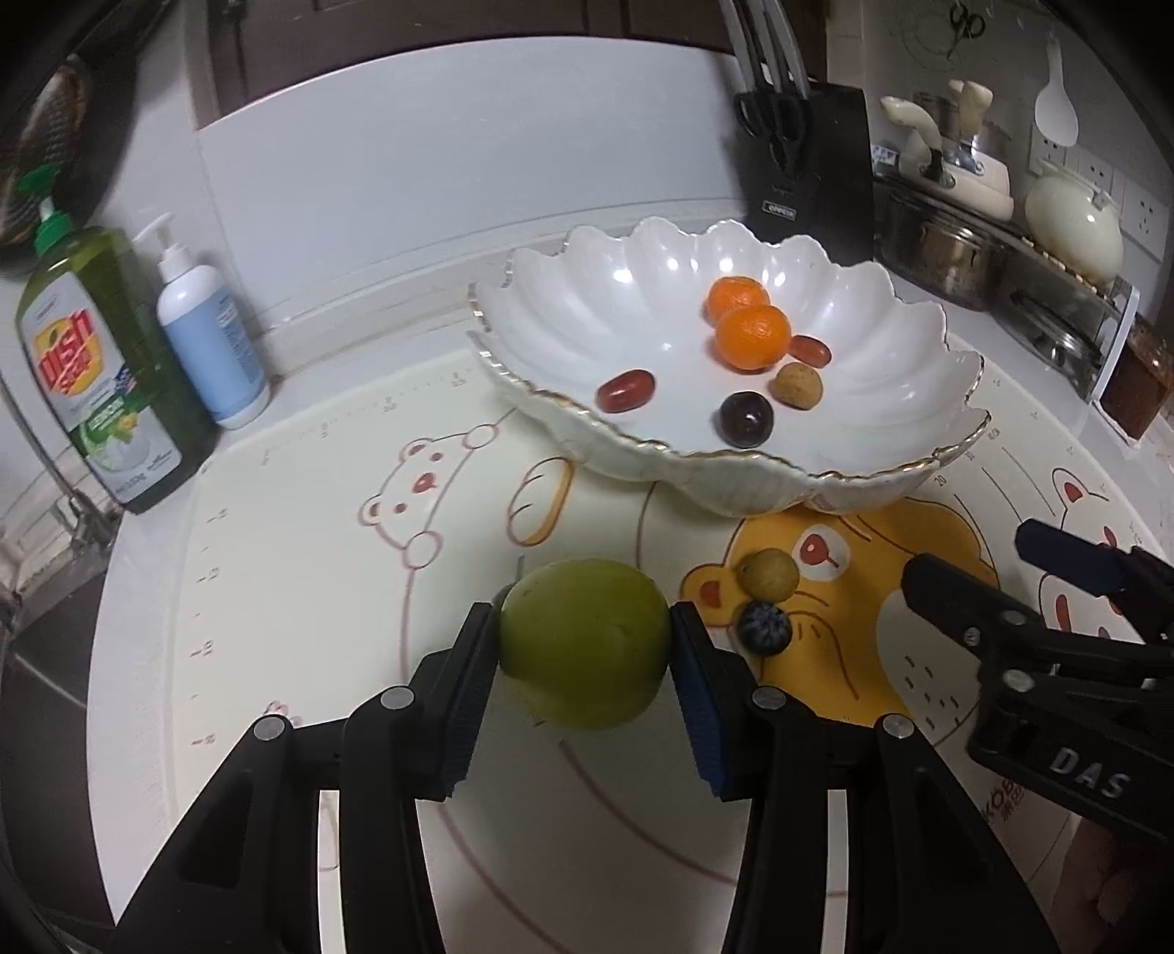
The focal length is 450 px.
width across the green fruit @ (585, 627): 0.041 meters
Euclidean distance the green fruit @ (585, 627) to the dark berry @ (764, 627): 0.082 meters
closer to camera (the dark berry @ (764, 627) vs the green fruit @ (585, 627)): the green fruit
